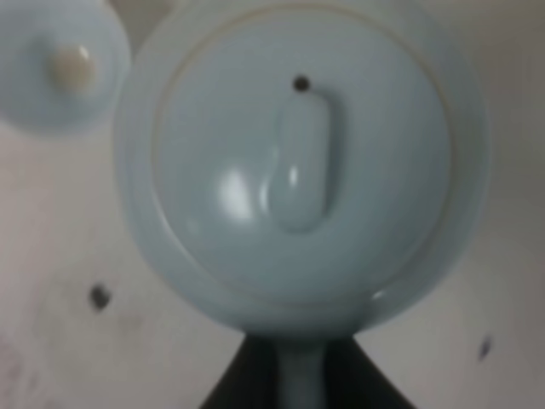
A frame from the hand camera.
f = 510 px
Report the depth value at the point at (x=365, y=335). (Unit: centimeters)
26.5 centimetres
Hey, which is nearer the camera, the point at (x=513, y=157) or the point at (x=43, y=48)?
The point at (x=43, y=48)
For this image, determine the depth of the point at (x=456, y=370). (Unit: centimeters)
27.7 centimetres
